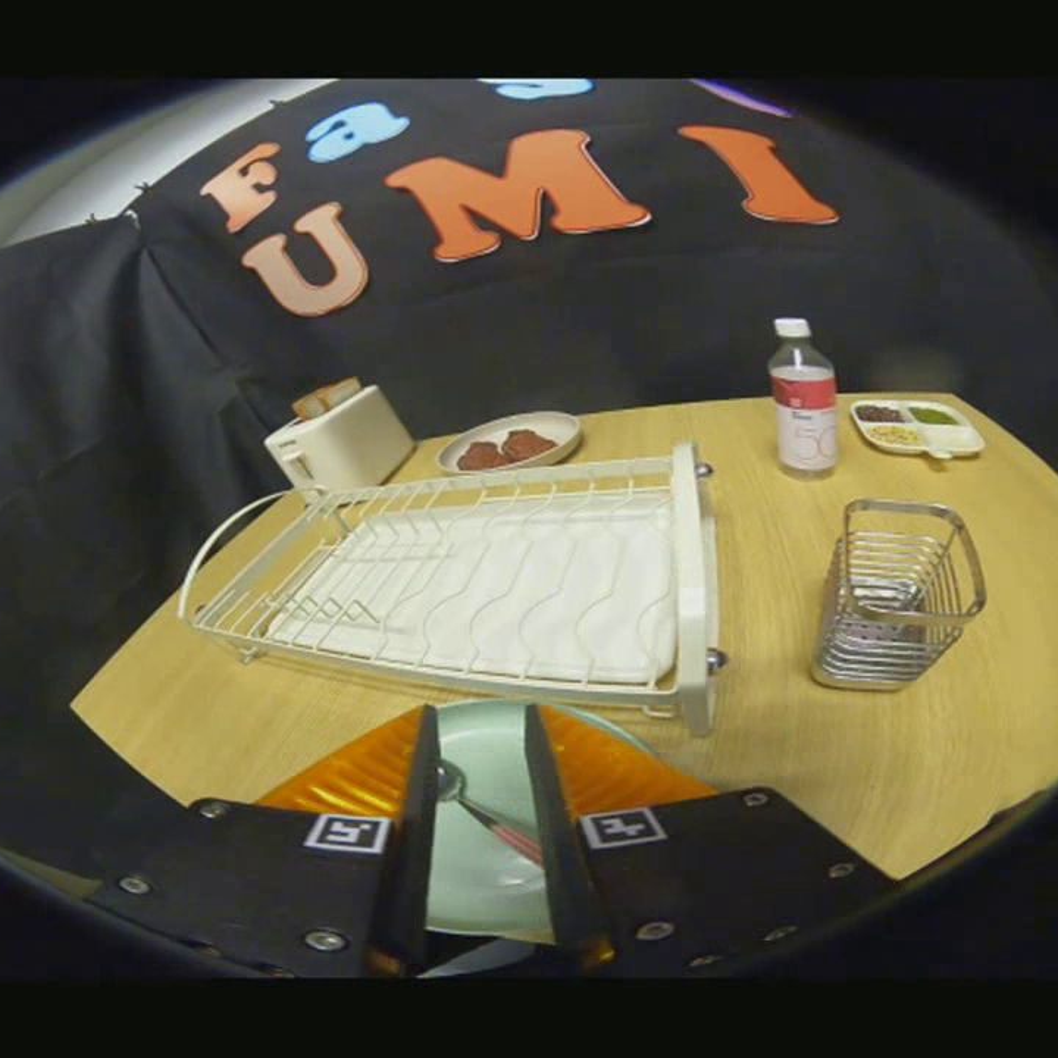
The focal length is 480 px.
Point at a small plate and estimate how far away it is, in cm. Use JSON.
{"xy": [547, 423], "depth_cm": 64.9}
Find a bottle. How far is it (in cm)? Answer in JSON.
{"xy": [803, 372], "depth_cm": 30.3}
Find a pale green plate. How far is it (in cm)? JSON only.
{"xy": [482, 883], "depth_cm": 18.6}
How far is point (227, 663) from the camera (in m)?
0.473
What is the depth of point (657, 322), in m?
0.596
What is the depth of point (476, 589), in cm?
41.0
